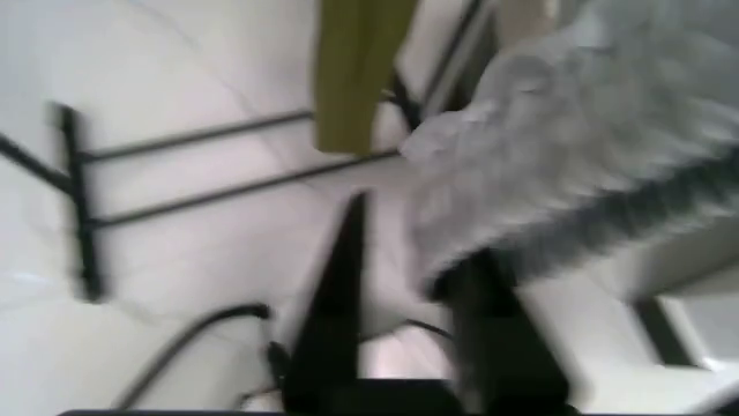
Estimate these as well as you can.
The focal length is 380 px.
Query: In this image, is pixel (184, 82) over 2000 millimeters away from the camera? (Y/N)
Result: N
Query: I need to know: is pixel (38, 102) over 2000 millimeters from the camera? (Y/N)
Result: N
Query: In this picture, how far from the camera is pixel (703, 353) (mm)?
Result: 728 millimeters
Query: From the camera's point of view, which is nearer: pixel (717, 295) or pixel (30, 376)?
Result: pixel (30, 376)
